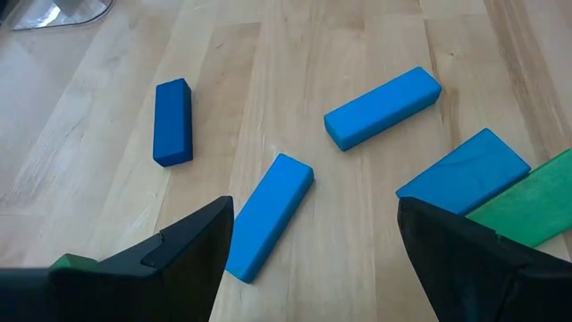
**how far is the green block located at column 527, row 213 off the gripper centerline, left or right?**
right 11.1 cm

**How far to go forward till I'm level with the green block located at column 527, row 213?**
approximately 3.1 cm

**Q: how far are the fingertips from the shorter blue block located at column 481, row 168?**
approximately 10.5 cm

